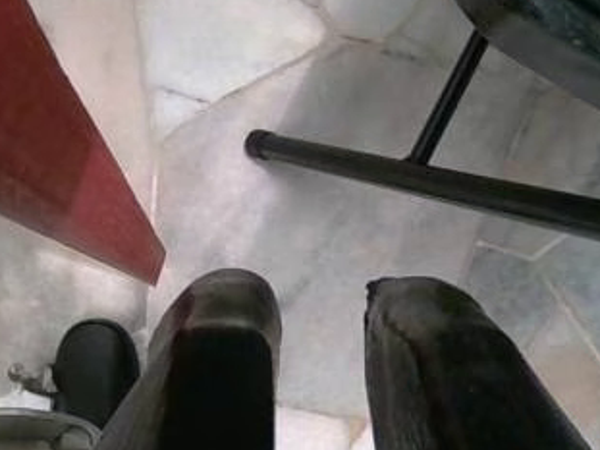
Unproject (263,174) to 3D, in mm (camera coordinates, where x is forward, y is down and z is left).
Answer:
(659, -44, 30)

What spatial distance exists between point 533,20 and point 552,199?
12.1 cm

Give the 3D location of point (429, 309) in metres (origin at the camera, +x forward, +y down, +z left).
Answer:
(0.082, 0.009, -0.014)

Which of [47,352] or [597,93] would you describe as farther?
[47,352]

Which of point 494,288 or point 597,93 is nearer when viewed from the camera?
point 597,93

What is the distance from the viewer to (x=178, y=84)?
25.71 inches

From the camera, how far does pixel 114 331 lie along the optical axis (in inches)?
24.15

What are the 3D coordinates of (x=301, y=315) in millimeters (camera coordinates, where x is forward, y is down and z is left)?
(658, 76, -3)

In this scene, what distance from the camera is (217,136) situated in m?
0.655

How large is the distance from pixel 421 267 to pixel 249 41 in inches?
9.51

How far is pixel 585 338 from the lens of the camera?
68.2 cm

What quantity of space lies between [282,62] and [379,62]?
8.3cm

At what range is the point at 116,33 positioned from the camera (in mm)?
649

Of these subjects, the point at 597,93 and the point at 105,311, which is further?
the point at 105,311

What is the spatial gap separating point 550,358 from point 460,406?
2.135 feet

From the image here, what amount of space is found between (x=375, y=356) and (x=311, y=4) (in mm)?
608

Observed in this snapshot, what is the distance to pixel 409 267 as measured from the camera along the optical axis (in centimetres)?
66.8

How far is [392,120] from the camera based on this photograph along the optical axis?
2.201 feet

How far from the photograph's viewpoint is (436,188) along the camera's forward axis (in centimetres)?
44.5

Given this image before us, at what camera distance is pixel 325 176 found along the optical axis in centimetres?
66.4

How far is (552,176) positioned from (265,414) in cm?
66.0
